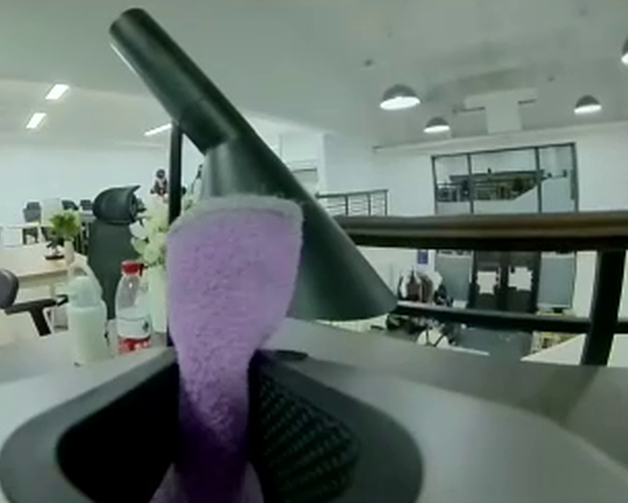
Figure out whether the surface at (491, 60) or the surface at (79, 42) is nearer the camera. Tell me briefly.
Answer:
The surface at (79, 42) is the nearer one.
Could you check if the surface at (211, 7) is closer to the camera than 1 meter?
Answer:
no
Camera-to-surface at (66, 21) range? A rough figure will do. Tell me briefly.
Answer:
Its depth is about 1.5 meters.
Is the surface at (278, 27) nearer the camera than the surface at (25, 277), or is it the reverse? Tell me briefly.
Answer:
The nearer one is the surface at (25, 277).
